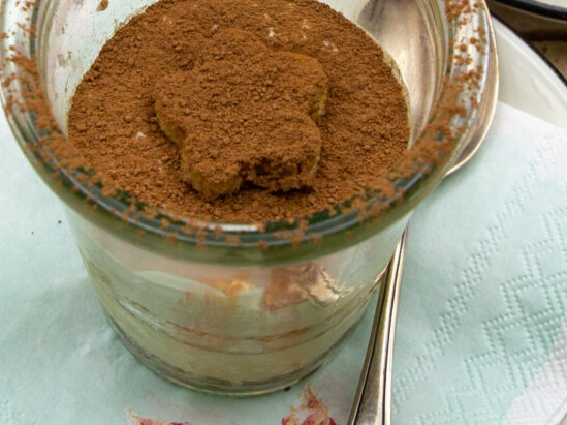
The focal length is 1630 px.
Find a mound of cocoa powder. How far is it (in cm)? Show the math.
Location: (185, 47)
Opposite edges: (74, 101), (404, 104)
Apparent size = √((404 − 74)² + (104 − 101)²) = 330 px
Actual size ≈ 5.9 cm
Distance from the camera = focal length × actual size / apparent size = 1630 × 5.9 / 330 = 29.1 cm
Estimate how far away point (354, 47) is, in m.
0.30
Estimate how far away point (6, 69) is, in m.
0.27
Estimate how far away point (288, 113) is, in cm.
27.4
